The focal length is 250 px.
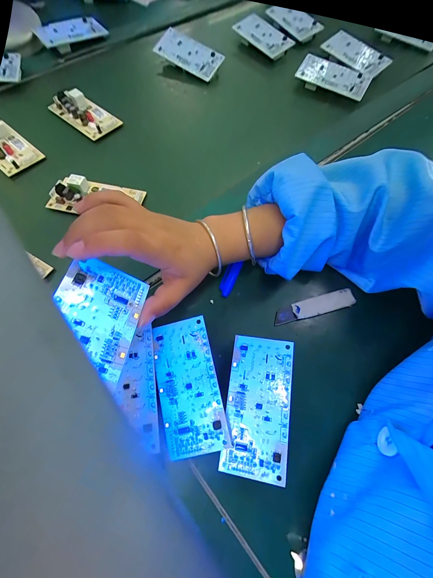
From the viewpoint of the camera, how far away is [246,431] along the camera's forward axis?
0.219 meters

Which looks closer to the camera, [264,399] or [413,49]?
[264,399]

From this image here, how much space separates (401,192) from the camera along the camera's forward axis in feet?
0.800

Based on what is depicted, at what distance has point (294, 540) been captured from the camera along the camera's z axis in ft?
0.671

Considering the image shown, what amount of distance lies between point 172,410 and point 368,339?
20.8 cm

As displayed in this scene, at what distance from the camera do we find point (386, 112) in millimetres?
465

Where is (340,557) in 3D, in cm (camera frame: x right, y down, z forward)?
(7.5, 16.3, 15.3)

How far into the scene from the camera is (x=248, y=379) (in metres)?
0.233

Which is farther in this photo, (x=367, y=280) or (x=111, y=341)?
(x=367, y=280)

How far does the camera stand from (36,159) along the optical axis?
13.73 inches

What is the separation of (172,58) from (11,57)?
25.4cm

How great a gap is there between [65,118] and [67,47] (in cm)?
17.2

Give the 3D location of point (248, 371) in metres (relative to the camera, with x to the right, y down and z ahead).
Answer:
(0.030, 0.077, 0.235)

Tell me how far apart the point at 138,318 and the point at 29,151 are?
1.110 ft

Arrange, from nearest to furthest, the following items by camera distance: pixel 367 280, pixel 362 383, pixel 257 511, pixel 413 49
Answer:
pixel 257 511 → pixel 362 383 → pixel 367 280 → pixel 413 49

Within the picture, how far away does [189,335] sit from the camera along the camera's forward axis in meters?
0.239

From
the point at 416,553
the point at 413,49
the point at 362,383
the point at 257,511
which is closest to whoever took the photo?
the point at 416,553

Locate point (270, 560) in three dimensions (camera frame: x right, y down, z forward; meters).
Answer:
(0.043, 0.217, 0.200)

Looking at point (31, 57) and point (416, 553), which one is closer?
point (416, 553)

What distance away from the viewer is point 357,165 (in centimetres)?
26.1

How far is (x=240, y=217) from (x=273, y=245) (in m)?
0.043

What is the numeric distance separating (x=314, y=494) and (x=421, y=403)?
0.117 metres

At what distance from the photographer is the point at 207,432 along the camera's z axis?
0.709 ft
